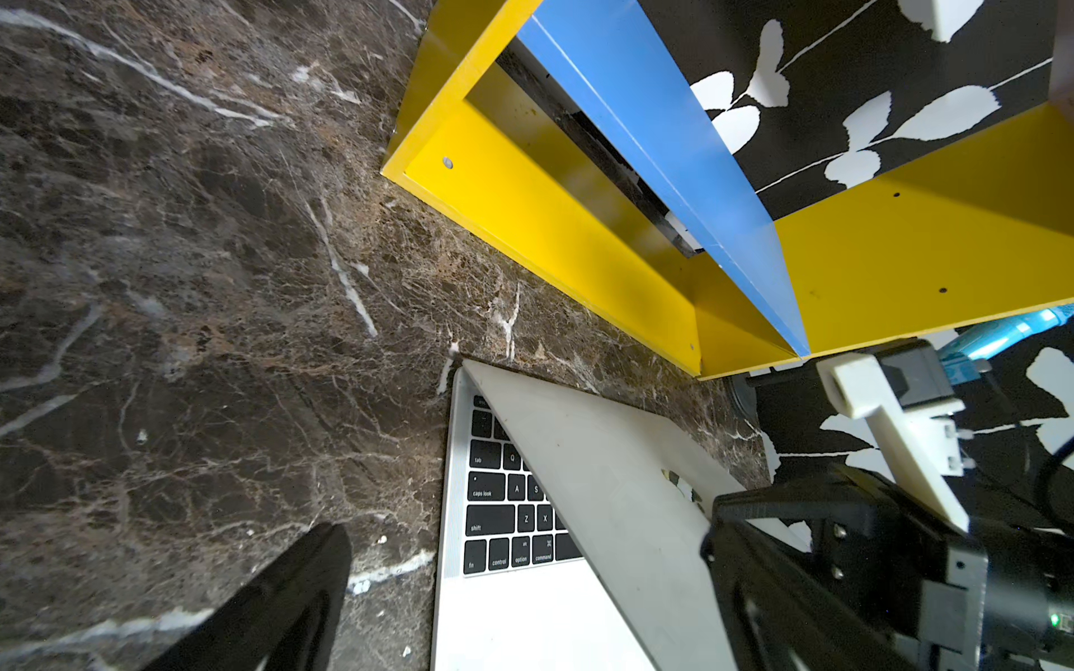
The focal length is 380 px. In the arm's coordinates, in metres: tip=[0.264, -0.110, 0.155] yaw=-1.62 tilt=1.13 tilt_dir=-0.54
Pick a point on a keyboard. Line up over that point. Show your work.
Keyboard: pixel (516, 532)
Where the gripper would land: (327, 531)
Offset right in the image ≈ 0.120 m
Offset up in the image ≈ -0.002 m
Image right, in the arm's axes = (cos(yaw), sin(yaw)) = (cos(-1.62), sin(-1.62)) = (-0.049, -0.999)
Image up, in the arm's axes = (-sin(yaw), cos(yaw)) = (0.999, -0.049)
Move = offset right * image right + offset up * image up = 0.120 * (-0.049, -0.999) + (-0.002) * (0.999, -0.049) = (-0.008, -0.120) m
Goal = tip + move = (0.264, -0.110) + (-0.008, -0.120) = (0.256, -0.230) m
Length of the move = sqrt((-0.008)^2 + (-0.120)^2) = 0.120 m
Lined up before moving (within 0.02 m)? 0.120 >= 0.02, so no
